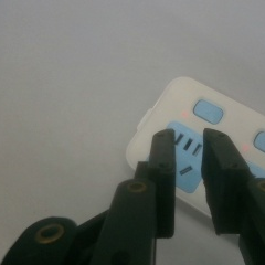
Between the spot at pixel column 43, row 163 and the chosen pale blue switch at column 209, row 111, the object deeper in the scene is the spot at pixel column 43, row 163.
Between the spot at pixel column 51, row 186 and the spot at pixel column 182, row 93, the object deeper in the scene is the spot at pixel column 51, row 186.
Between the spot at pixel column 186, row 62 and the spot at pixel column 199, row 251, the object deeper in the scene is the spot at pixel column 186, row 62.
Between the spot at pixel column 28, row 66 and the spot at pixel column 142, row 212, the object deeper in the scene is the spot at pixel column 28, row 66.
